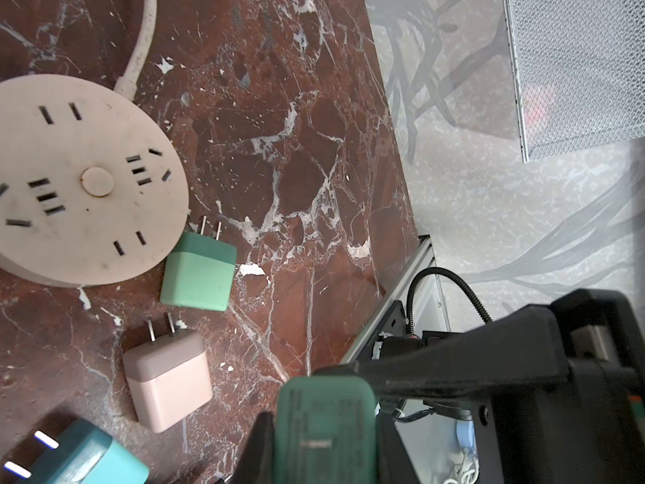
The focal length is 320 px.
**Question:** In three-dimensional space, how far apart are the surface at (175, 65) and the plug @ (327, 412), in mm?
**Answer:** 259 millimeters

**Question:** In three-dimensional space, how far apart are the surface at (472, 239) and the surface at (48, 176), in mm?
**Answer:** 636 millimeters

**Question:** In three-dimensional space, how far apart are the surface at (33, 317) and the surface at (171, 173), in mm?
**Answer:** 101 millimeters

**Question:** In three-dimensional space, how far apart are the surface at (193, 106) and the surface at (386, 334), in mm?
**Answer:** 349 millimeters

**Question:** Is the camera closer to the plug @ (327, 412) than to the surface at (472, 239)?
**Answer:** yep

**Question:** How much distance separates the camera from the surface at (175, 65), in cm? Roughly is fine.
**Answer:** 25 centimeters

